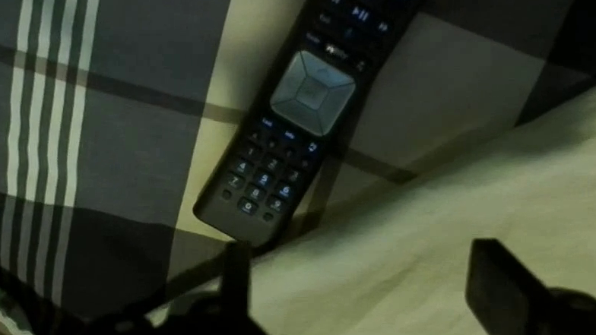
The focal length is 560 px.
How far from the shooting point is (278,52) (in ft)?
0.914

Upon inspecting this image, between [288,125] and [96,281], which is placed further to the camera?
[96,281]

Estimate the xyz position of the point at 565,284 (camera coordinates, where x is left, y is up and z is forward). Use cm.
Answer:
(-12.0, -5.3, 25.8)

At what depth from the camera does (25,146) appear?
0.300 meters

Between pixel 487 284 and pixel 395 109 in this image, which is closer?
pixel 487 284

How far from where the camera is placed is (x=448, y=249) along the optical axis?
27.1 centimetres

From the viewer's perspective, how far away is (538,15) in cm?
26.9

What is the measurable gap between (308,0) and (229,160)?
0.088 meters

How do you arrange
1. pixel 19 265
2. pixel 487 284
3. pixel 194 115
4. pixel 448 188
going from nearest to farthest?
pixel 487 284
pixel 448 188
pixel 194 115
pixel 19 265

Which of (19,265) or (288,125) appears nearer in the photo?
(288,125)

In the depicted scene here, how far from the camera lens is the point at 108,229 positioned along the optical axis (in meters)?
0.315

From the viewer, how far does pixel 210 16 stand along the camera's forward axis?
274mm

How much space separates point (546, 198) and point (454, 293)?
6.1 cm

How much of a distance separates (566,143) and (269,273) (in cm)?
15.2

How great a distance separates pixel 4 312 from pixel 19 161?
8.8cm

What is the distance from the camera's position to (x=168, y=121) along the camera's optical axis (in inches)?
11.57

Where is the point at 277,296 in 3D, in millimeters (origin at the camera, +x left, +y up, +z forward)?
(11, -69, 292)

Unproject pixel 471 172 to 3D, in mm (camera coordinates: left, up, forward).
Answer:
(-80, -2, 264)

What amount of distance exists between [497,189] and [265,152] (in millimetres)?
112

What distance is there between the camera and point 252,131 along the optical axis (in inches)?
11.12

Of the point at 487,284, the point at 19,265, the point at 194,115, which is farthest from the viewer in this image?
the point at 19,265

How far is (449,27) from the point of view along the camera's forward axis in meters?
0.272

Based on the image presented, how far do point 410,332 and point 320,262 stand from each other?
0.056 meters
